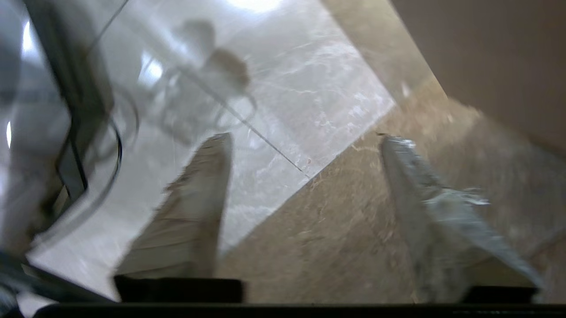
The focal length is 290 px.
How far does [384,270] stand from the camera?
0.48 meters

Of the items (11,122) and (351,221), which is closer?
(11,122)

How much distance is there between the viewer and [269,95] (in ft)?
1.97

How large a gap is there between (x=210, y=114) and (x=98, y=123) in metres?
0.24

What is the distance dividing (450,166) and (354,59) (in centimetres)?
28.7

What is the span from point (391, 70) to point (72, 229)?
87.5 cm

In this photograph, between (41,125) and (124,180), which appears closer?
(41,125)

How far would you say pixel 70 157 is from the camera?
1.369 feet

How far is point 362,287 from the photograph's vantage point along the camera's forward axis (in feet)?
1.60

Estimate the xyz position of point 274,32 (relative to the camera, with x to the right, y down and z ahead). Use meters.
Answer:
(-0.018, -0.246, 0.545)

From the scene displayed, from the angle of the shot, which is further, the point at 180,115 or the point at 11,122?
the point at 180,115

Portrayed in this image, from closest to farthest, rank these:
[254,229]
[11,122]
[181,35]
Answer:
[11,122]
[181,35]
[254,229]

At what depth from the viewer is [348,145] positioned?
70.3 centimetres

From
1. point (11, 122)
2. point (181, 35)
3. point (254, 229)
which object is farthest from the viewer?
point (254, 229)

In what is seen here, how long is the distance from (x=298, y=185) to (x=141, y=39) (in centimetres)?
47.0

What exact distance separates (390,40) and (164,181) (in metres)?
0.61

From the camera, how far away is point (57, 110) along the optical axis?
376 mm

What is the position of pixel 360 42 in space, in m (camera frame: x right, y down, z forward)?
(0.159, -0.245, 0.586)

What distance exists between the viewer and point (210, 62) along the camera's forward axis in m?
0.55

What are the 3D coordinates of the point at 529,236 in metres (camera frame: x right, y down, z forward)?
(0.320, 0.099, 0.362)

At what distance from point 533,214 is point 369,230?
0.818 feet

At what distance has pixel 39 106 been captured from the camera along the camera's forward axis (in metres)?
0.37

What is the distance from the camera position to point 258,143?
65.4 cm
